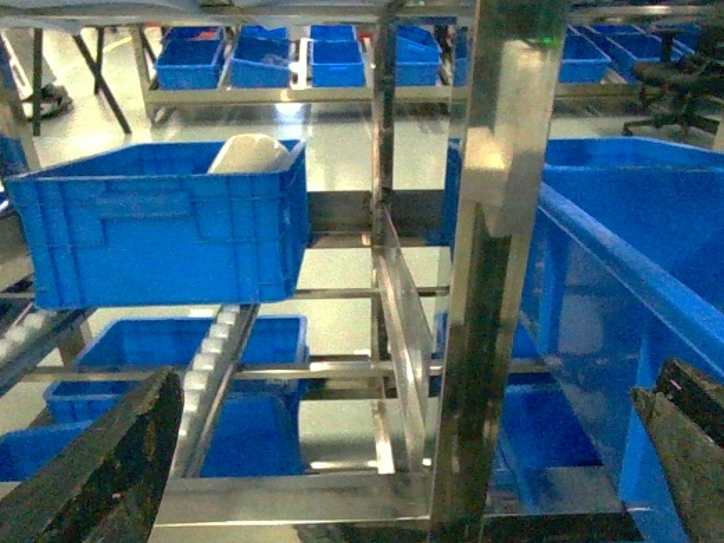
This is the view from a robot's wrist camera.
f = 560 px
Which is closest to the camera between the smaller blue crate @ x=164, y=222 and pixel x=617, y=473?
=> I'd say pixel x=617, y=473.
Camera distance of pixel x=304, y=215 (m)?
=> Around 0.963 m.
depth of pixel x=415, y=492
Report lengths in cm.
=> 40.8 cm, roughly.
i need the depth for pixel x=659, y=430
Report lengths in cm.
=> Around 10.2 cm.
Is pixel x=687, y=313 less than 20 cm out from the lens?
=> No
